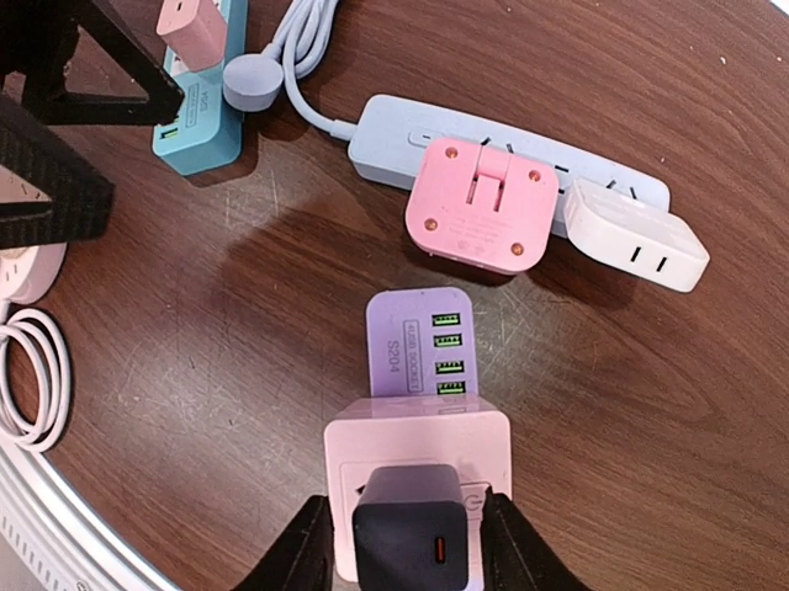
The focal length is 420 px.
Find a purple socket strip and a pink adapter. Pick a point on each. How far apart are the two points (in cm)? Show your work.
Purple socket strip: at (421, 329), depth ≈ 18.9 cm
Pink adapter: at (481, 208), depth ≈ 18.1 cm
Offset across the image ≈ 6.0 cm
Depth offset = 18.9 - 18.1 = 0.8 cm
Straight-line distance = √(offset across the image² + depth offset²) = √(6.0² + 0.8²) = 6.1 cm
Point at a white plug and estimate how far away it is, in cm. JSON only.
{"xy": [639, 239], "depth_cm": 14.2}
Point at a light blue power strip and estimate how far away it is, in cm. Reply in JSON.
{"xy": [201, 142], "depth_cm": 21.2}
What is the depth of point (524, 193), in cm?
18.0
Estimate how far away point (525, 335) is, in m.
0.214
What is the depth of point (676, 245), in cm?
14.3
